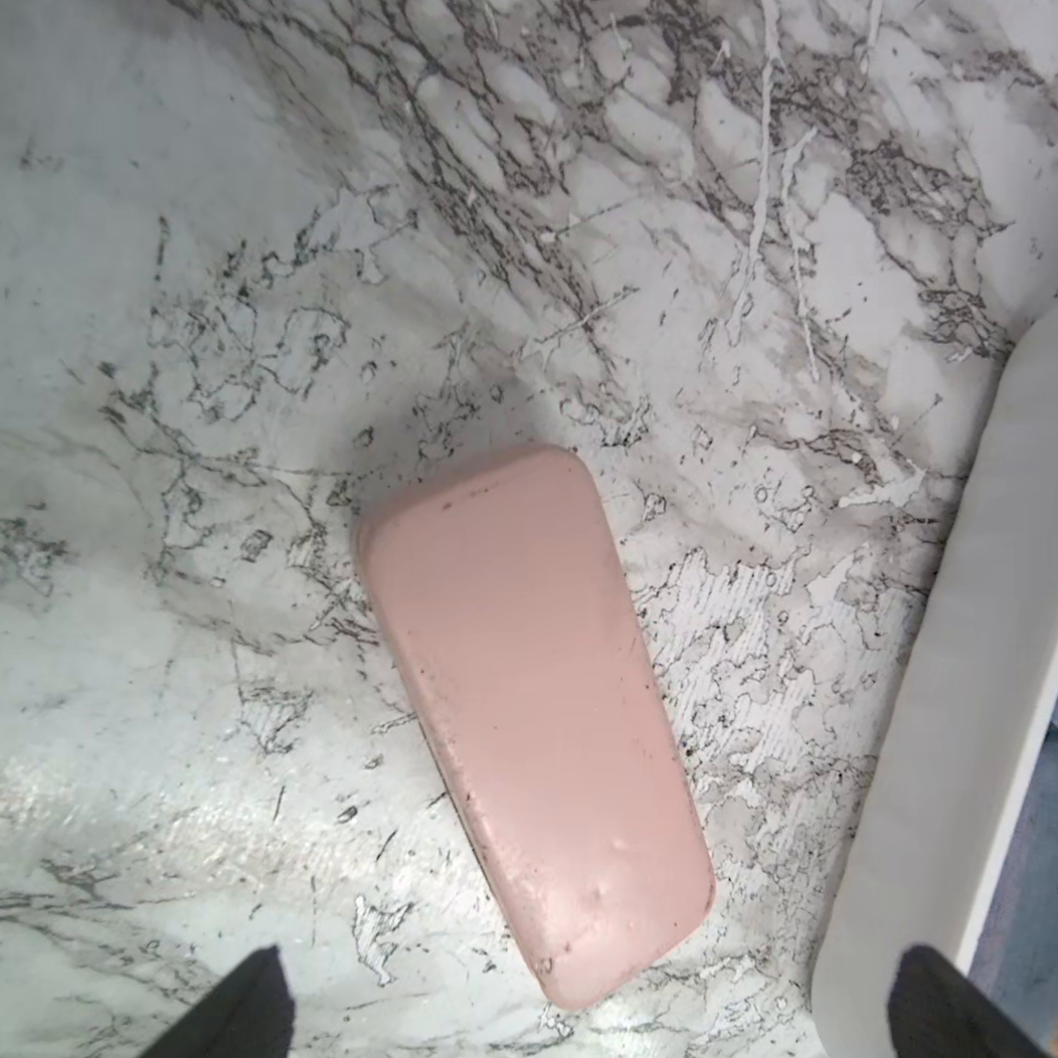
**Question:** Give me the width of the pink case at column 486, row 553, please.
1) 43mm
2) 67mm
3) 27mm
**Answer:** 2

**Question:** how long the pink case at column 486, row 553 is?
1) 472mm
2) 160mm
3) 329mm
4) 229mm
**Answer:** 2

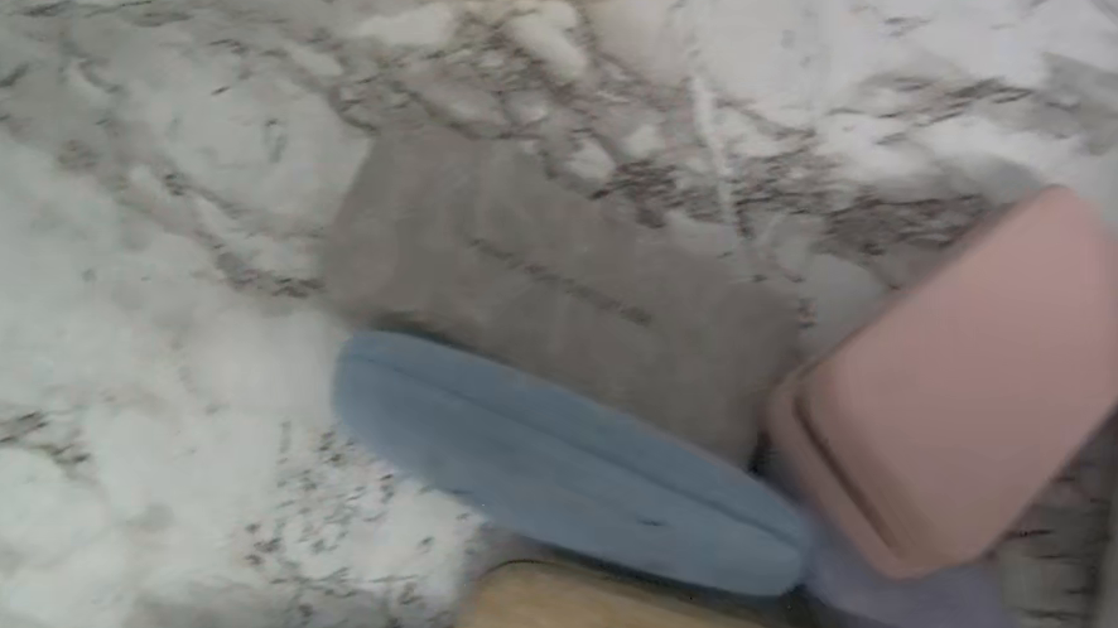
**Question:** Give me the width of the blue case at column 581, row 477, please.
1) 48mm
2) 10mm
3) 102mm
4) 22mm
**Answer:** 1

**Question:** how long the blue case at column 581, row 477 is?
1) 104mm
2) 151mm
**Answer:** 2

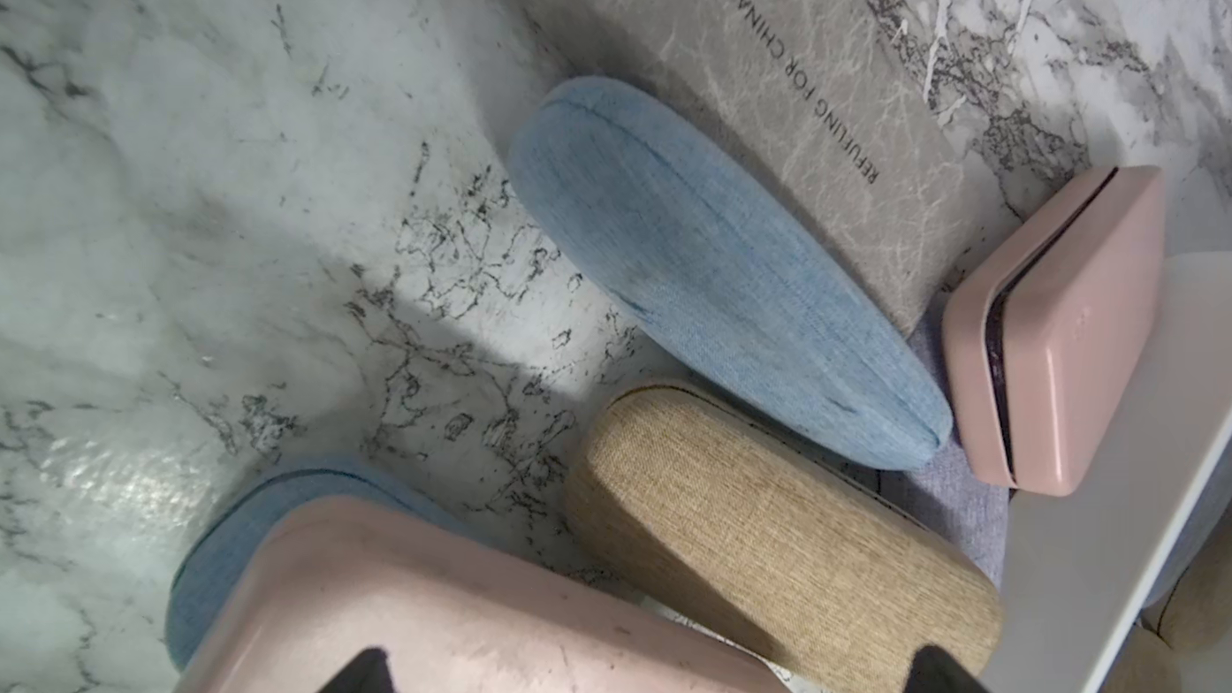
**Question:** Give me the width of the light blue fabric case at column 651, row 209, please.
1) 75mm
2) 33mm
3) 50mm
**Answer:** 3

